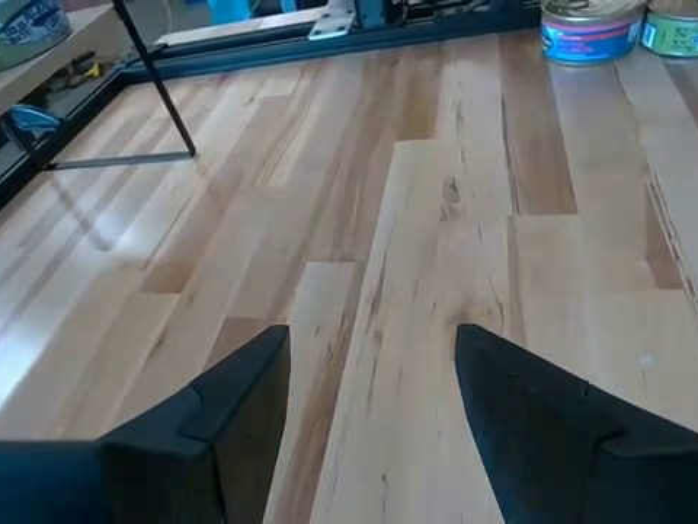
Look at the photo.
[request] Tell me the sideways offset of the gold-lidded tin at (x=589, y=28) relative to the end effector. No need to be exact.
[reply] 21 cm right
[request] To have my jaws aim straight at the gold-lidded tin at (x=589, y=28), which way in my camera view: up or down?
[reply] Up
[request] how far till the fingertips are even with the gold-lidded tin at (x=589, y=28)
No need to be exact.
[reply] 36 cm
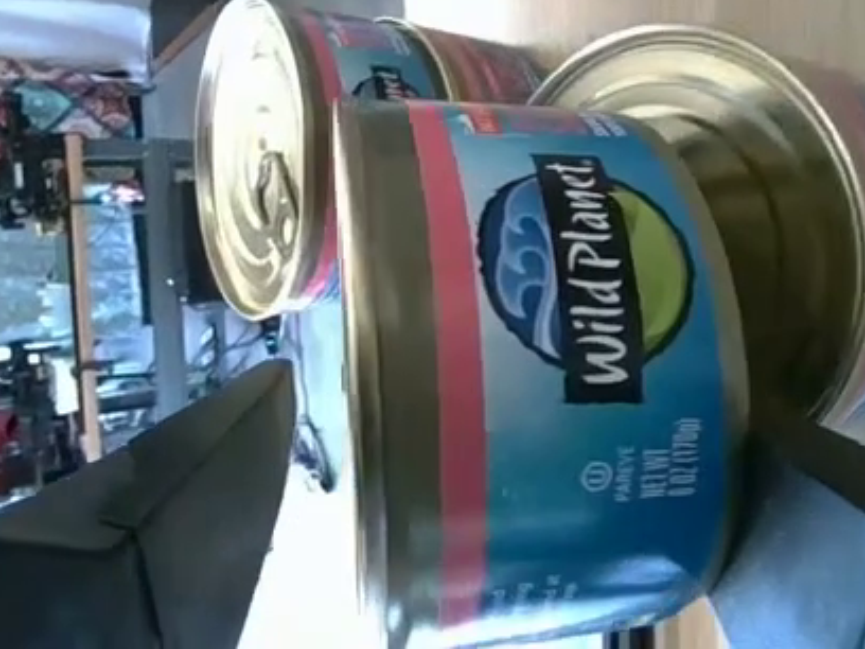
[request] Tell me the sideways offset of the gold-lidded tin at (x=821, y=174) relative to the end effector. No need to be exact.
[reply] 5 cm right
[request] To have my jaws aim straight at the gold-lidded tin at (x=821, y=174), which way in my camera view: up or down?
[reply] Up
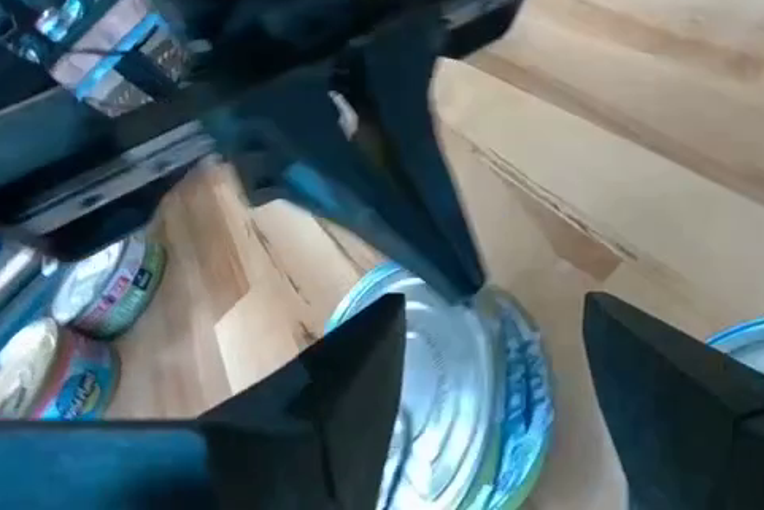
[request] Tell me the sideways offset of the tin at (x=54, y=377) relative to the end effector. No need to be exact.
[reply] 25 cm left
[request] To have my jaws aim straight at the tin at (x=54, y=377), which way in my camera view: up or down?
[reply] Down
